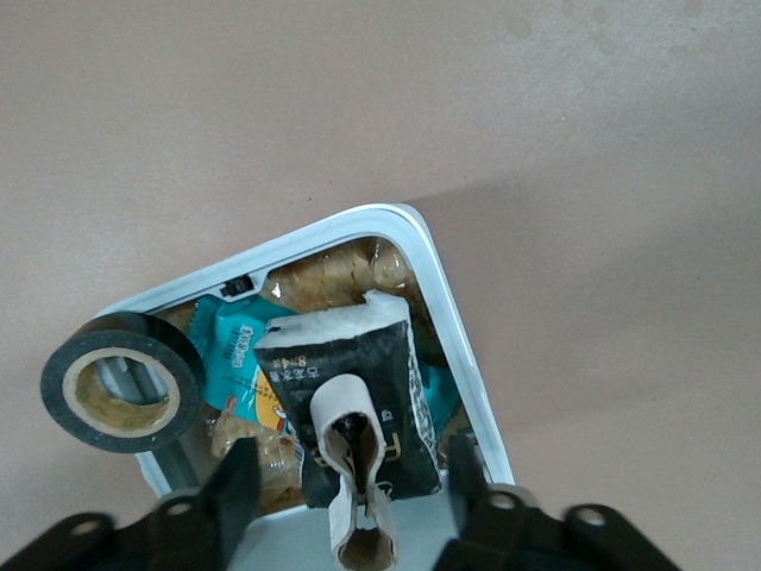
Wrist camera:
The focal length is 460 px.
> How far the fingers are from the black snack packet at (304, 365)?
About 3.9 centimetres from the black snack packet at (304, 365).
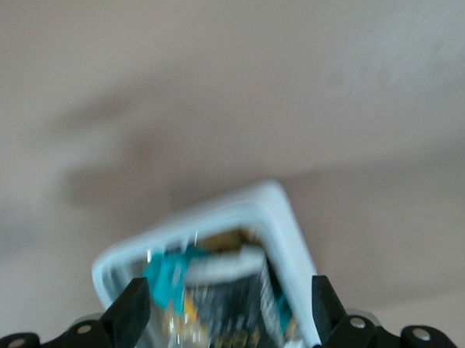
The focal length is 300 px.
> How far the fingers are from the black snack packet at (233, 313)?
About 8.7 centimetres from the black snack packet at (233, 313).
